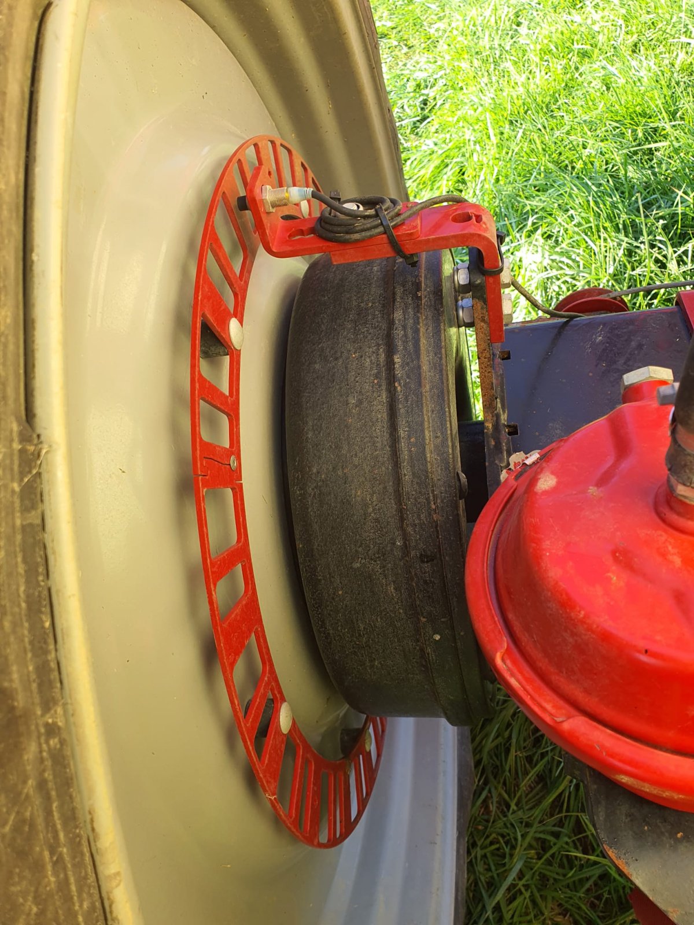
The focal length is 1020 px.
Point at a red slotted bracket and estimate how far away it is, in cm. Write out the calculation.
Location: (229, 474)
Edge pixels: (235, 152), (302, 840)
Apparent size = √((302 - 235)² + (840 - 152)²) = 691 px
Real size ≈ 47.0 cm
Distance from the camera = focal length × real size / apparent size = 1020 × 47.0 / 691 = 69.4 cm
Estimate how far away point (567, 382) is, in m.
0.989
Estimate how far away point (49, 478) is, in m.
0.483
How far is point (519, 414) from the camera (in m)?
0.982
